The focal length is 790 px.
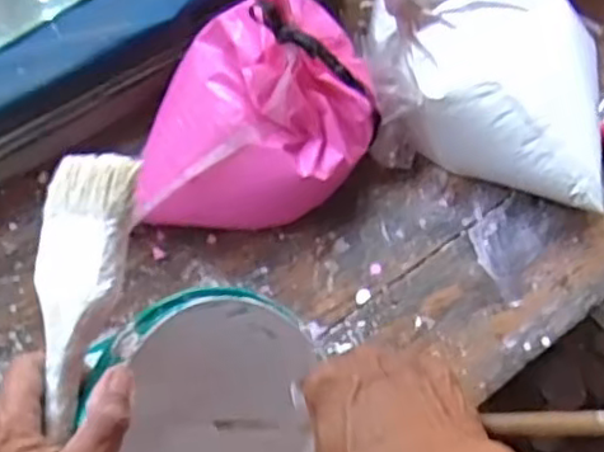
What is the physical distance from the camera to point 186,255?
2.210 feet

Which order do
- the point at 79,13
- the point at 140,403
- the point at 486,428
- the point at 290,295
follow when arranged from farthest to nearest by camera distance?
1. the point at 79,13
2. the point at 290,295
3. the point at 140,403
4. the point at 486,428

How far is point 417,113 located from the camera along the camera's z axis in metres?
0.696

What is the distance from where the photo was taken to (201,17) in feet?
2.305

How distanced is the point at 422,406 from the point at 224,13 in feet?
1.467

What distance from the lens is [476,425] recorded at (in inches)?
13.97

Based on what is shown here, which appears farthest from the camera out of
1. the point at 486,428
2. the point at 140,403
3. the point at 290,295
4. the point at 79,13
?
the point at 79,13

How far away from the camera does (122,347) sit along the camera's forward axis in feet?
1.308

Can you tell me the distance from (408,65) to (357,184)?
111 mm

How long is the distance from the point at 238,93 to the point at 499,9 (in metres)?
0.250

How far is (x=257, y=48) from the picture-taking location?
66.3 centimetres

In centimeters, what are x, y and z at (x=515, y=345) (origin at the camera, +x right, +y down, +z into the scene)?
(17.6, 9.9, 65.4)

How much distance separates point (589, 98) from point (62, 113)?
1.498 feet

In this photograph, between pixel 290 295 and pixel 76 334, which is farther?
pixel 290 295

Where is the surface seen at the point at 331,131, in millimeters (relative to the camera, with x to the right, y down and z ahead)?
(24, -77, 654)

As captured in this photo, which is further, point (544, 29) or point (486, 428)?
point (544, 29)

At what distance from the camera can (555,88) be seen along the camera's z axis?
2.267ft

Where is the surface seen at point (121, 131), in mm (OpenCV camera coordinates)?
(-161, -84, 707)

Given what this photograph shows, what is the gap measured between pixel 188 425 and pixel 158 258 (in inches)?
6.88

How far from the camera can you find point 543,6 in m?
0.735

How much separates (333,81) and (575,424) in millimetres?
375

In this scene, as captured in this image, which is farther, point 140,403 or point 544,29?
point 544,29

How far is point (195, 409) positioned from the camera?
54.2 cm
